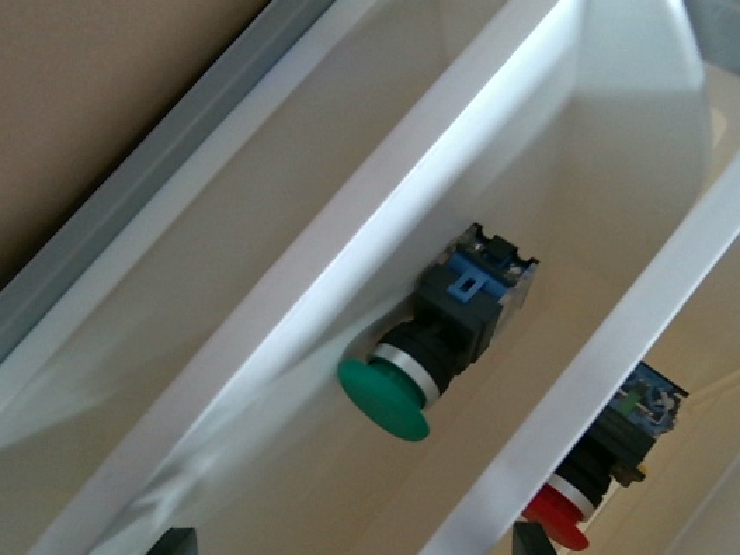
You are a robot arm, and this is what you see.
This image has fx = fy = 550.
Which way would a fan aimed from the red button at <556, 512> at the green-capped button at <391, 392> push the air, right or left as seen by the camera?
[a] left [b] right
[a] left
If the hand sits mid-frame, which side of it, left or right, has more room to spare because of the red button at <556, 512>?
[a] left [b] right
[a] left
